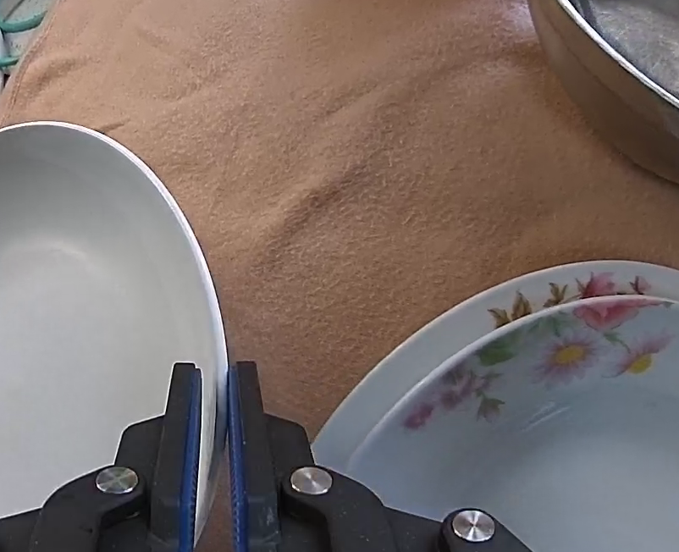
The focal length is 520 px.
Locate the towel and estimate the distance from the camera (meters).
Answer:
[337, 78], 0.212 meters

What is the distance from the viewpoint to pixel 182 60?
232 millimetres

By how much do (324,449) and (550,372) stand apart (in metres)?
0.070

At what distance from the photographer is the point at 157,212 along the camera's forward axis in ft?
0.426

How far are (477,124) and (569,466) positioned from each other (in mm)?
129

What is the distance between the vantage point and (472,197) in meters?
0.191

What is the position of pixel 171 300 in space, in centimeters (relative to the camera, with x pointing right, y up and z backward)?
(-4.5, -0.7, -13.4)

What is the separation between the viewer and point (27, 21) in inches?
12.37

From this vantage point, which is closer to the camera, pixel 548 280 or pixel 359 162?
pixel 548 280

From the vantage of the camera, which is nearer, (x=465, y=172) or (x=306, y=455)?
(x=306, y=455)

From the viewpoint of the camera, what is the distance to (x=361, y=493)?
0.080 metres

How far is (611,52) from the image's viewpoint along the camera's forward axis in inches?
4.77

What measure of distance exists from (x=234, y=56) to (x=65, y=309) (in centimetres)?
14.4

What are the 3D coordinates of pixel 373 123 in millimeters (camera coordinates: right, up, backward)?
(15, 60, -204)

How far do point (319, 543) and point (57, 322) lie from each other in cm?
12.0

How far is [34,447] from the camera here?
0.473ft

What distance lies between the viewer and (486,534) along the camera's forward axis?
71mm
